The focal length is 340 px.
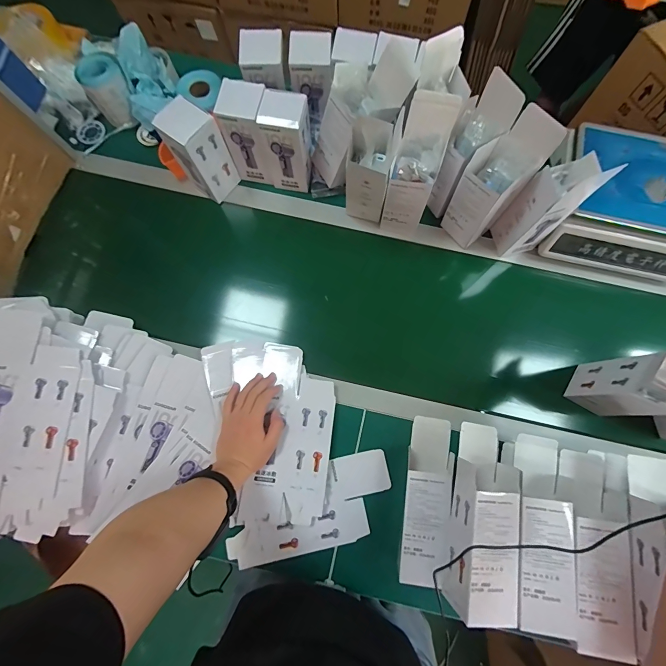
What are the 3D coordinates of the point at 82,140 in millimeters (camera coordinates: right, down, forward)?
(-536, -412, 760)

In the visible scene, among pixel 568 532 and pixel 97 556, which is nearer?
pixel 97 556

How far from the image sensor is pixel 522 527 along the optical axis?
44.0cm

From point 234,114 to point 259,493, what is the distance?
24.96 inches

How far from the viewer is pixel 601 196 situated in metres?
0.570

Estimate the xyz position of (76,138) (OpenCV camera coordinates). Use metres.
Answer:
(-0.544, -0.415, 0.755)

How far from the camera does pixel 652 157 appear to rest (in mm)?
576

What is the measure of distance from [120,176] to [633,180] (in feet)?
3.352

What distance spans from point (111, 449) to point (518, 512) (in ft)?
2.070

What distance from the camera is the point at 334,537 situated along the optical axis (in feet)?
1.880

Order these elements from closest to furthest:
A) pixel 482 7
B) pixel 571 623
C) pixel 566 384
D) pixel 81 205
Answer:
pixel 571 623 < pixel 566 384 < pixel 81 205 < pixel 482 7

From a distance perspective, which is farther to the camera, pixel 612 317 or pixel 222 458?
pixel 612 317

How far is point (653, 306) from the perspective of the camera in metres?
0.882

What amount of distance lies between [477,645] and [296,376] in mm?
1291

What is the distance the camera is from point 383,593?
54.1 cm

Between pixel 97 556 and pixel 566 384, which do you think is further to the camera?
pixel 566 384

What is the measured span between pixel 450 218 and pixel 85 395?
0.709 metres

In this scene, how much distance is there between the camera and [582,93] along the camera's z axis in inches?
43.80

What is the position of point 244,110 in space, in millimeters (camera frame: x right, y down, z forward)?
(-143, -364, 570)

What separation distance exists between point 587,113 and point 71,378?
4.777 feet

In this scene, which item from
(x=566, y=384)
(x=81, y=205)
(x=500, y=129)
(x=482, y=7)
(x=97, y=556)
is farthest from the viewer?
(x=482, y=7)

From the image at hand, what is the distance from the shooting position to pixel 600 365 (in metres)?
0.564

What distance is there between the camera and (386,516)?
1.874 feet
